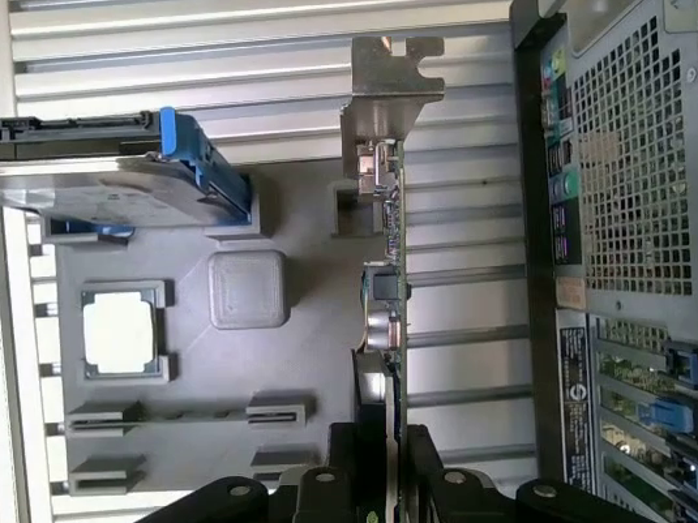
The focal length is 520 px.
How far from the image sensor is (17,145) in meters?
0.181

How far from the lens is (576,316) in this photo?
31.5 centimetres

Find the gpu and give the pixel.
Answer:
[389,342]

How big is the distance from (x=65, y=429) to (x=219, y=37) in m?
0.264

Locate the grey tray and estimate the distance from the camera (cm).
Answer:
(171,395), 32.4 cm

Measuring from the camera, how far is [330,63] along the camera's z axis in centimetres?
33.6

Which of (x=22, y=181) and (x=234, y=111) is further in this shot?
(x=234, y=111)

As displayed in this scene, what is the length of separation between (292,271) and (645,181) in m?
0.198

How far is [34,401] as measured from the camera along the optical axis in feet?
1.080

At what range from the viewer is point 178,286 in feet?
1.066

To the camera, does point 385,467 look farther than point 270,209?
No

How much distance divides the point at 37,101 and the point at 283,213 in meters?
0.179

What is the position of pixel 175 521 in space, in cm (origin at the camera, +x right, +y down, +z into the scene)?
(-3.2, 4.9, 9.4)

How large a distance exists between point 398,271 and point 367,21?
0.781 feet

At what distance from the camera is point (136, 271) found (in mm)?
324

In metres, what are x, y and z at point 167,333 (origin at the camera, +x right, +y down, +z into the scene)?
(-0.115, 0.046, 0.324)

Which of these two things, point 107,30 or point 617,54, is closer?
point 617,54

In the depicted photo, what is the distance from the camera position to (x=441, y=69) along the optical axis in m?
0.336

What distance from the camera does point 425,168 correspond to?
1.100 ft
